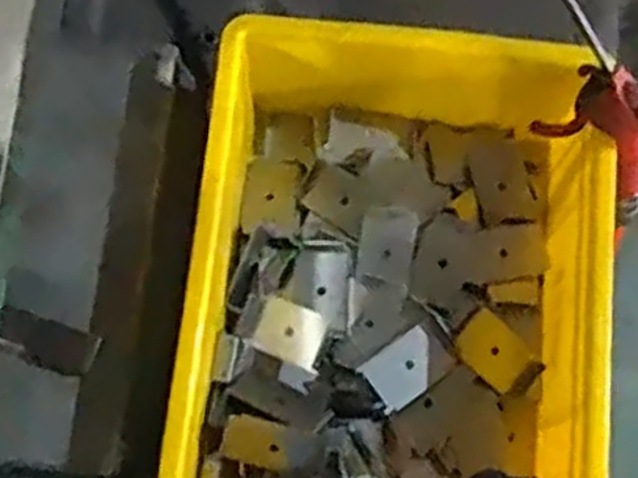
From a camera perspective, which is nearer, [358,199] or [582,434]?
[582,434]

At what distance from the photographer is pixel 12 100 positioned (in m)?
0.43

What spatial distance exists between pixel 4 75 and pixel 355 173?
1.004 ft

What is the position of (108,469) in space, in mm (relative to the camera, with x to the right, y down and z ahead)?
(-133, 146, 596)

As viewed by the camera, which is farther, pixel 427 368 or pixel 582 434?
pixel 427 368

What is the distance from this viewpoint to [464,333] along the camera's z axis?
65.4 centimetres

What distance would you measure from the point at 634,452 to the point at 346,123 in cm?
83.8

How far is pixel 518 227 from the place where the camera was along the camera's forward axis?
671 mm

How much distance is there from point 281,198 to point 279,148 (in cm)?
6.0

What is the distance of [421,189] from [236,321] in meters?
0.16

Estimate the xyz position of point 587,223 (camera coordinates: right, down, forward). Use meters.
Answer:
(0.172, -0.010, 0.607)

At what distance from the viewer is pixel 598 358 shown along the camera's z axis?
57.3 cm

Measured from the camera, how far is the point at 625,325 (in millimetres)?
1322

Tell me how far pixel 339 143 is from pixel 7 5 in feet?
0.96

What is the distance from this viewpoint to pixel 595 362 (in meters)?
0.57

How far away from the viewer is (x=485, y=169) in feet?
2.26

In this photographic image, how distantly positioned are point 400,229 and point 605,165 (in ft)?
0.48

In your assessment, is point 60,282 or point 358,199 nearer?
point 60,282

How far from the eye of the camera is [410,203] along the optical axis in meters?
0.68

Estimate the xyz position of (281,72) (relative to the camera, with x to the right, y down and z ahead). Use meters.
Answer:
(-0.027, -0.116, 0.666)

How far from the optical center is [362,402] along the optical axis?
63.3 centimetres
